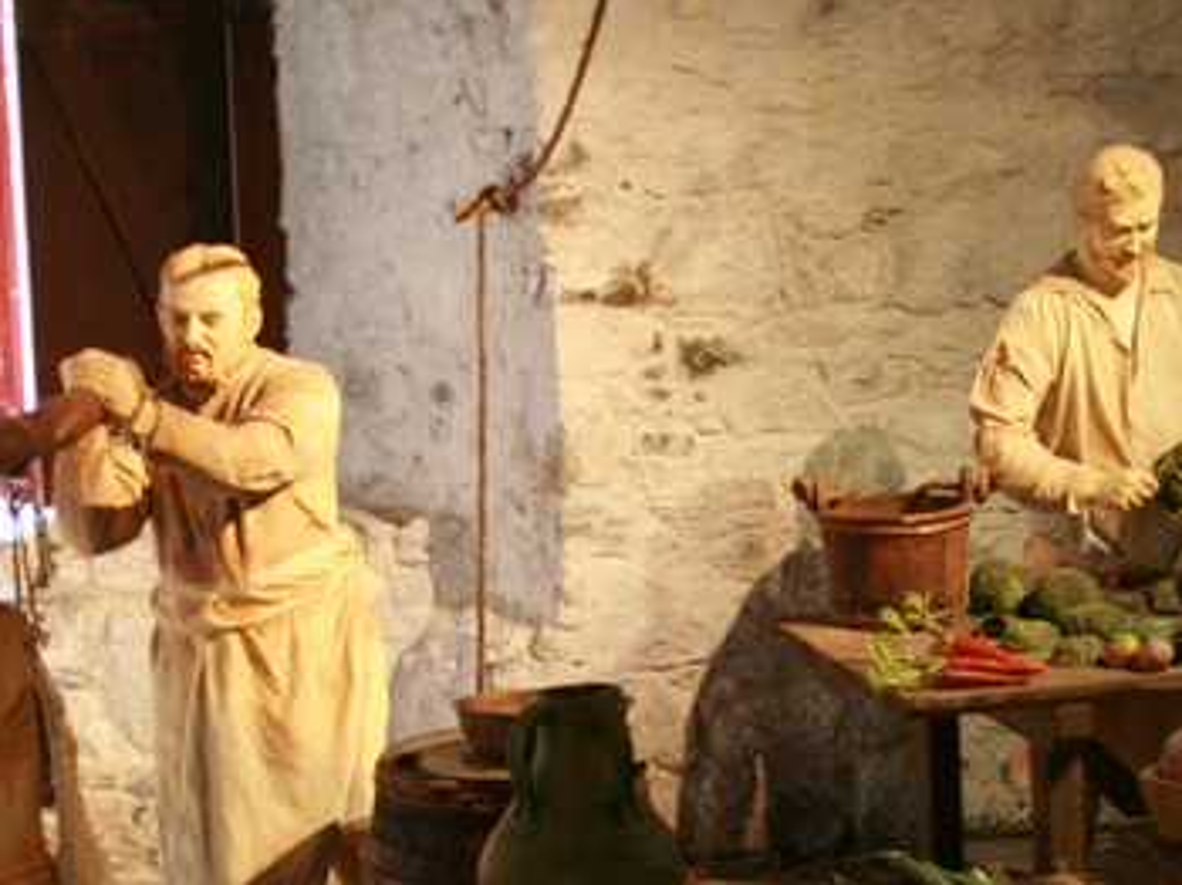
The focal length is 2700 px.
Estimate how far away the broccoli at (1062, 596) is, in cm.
653.1
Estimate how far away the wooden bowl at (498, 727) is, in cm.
562.9
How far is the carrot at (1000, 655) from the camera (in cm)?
625.8
